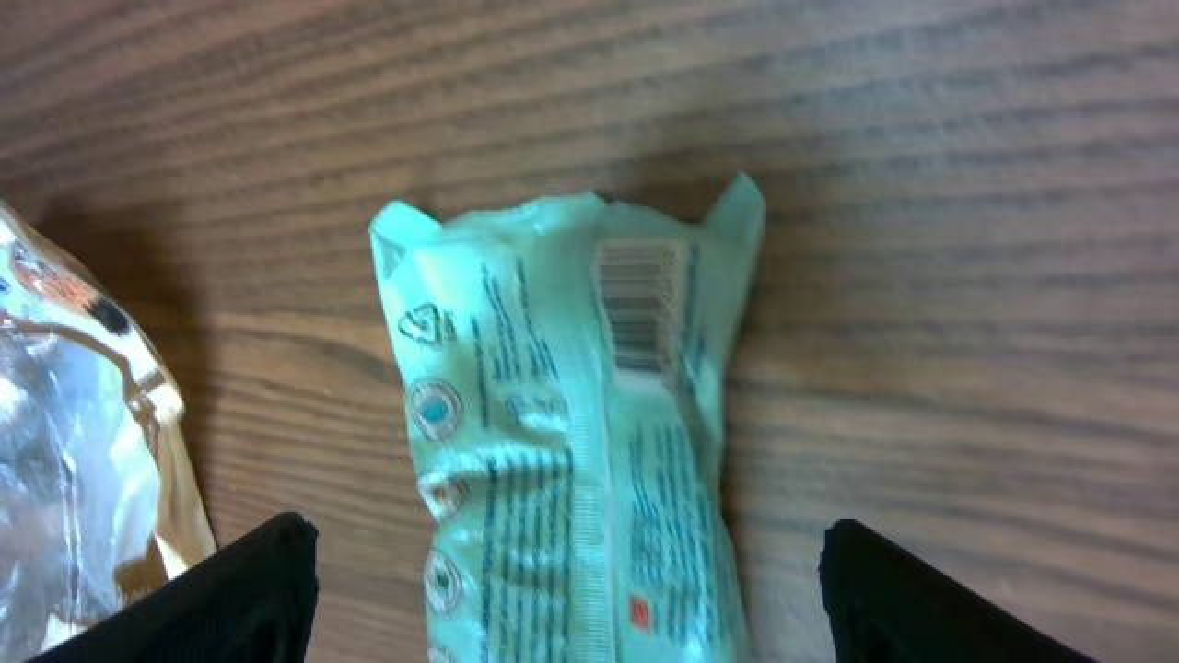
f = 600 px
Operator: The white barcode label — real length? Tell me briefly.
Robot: I'd guess 1.0 inches.
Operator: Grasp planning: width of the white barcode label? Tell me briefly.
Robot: About 0.6 inches.
